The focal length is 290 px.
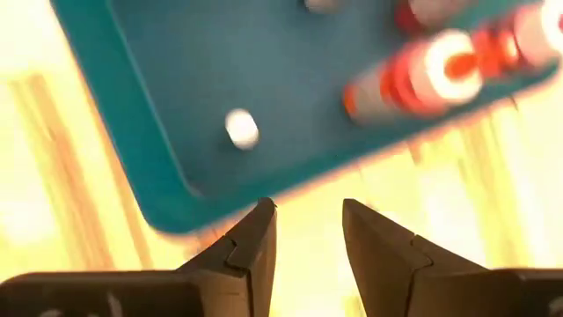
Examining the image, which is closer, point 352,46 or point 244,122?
point 244,122

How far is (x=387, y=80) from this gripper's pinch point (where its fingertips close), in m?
0.087

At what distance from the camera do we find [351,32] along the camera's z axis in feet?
0.708

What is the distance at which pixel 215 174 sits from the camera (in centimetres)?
20.6

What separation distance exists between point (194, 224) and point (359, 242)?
9.4 cm

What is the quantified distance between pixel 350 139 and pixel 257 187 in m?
0.079

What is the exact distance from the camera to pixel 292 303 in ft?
0.714

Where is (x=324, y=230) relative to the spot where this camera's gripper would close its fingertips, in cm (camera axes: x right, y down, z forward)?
(2.1, 3.4, 11.0)

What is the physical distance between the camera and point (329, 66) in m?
0.214

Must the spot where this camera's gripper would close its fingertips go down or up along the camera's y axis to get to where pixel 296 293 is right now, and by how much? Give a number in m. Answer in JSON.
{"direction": "down", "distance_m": 0.083}

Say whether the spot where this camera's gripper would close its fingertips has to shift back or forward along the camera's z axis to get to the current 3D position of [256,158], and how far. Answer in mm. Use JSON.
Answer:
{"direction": "forward", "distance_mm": 100}

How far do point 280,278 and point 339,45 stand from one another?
0.182 m

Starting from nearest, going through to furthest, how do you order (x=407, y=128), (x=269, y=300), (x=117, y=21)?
(x=269, y=300) → (x=407, y=128) → (x=117, y=21)

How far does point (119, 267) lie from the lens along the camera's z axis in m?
0.200

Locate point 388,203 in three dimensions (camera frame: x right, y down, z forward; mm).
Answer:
(84, 34, 225)

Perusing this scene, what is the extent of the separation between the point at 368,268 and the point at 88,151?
19.8cm

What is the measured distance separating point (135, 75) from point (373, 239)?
0.191m

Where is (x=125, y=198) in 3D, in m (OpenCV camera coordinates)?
(-0.110, 0.026, 0.199)

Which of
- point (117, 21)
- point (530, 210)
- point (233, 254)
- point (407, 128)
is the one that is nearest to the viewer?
point (233, 254)

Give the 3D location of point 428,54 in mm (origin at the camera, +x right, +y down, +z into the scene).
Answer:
(64, -46, 123)

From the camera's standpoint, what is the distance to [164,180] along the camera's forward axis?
7.08 inches

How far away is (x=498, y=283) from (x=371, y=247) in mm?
41

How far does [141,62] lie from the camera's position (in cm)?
19.7

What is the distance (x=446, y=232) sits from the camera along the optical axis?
0.232m

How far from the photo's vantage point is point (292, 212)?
0.215 meters

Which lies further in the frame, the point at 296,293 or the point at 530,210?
the point at 530,210

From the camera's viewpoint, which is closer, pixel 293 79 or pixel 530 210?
pixel 293 79
